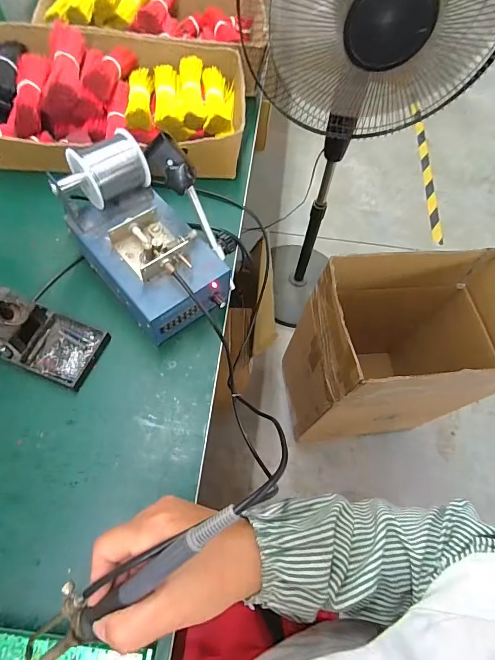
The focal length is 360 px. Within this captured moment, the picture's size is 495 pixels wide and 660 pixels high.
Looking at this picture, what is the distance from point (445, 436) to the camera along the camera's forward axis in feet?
3.979

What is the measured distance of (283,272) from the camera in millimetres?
1383

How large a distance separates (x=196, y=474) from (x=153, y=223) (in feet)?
0.957

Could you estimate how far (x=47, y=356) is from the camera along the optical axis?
1.374ft

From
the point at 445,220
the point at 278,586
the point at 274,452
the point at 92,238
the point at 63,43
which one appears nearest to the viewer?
the point at 278,586

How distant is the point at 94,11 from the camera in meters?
0.624

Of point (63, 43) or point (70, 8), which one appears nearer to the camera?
point (63, 43)

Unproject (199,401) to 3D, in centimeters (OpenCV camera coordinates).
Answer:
(-5.6, 8.3, 41.8)

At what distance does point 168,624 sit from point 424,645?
0.152m

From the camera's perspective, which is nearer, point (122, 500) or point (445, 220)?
point (122, 500)

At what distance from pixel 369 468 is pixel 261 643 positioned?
0.869 metres

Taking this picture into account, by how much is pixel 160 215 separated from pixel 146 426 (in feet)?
0.827

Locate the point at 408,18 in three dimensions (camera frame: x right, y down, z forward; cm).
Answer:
(22.7, -44.0, 51.2)

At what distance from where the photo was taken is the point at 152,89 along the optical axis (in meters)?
0.612

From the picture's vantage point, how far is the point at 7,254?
1.573 feet

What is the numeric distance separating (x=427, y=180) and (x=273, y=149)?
0.844 metres

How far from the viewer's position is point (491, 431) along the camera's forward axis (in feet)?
4.069

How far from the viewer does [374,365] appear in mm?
1304

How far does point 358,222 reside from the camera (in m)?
1.702

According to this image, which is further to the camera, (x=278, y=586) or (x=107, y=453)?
(x=107, y=453)

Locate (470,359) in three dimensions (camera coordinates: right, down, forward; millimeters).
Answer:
(571, 77, 929)

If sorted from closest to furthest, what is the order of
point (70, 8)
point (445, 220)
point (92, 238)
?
point (92, 238), point (70, 8), point (445, 220)

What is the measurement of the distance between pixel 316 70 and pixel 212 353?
28.42 inches
